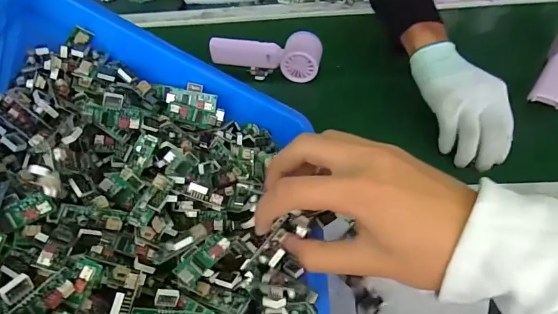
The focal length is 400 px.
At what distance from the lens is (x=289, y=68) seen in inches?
22.76

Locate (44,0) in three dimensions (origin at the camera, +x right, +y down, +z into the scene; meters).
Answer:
(-0.167, -0.111, 0.285)

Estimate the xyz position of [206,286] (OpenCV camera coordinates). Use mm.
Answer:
(-46, 82, 254)

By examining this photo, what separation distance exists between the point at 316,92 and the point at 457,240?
43.9cm

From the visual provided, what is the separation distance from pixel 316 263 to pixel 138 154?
14.8 cm

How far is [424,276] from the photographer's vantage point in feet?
0.71

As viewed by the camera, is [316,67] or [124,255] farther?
[316,67]

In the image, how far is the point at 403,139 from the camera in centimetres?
58.0

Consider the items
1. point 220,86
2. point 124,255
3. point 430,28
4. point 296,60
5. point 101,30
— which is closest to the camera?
point 124,255

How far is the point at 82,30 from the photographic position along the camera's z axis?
0.990 ft

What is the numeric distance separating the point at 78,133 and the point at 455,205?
238mm

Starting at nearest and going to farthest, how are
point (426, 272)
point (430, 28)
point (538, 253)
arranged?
point (538, 253) → point (426, 272) → point (430, 28)

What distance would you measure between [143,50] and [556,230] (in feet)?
1.00

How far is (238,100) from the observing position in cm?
35.6

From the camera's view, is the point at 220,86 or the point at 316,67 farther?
the point at 316,67

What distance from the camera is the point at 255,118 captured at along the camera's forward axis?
1.202ft

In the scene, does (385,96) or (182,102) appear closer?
(182,102)

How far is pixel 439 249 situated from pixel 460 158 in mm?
284

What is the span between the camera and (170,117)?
32.1 cm

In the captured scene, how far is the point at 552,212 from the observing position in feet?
0.68

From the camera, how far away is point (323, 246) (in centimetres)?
24.7

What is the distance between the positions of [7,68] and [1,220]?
0.475ft

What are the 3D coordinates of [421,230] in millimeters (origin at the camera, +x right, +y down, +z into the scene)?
(74, 38, 208)
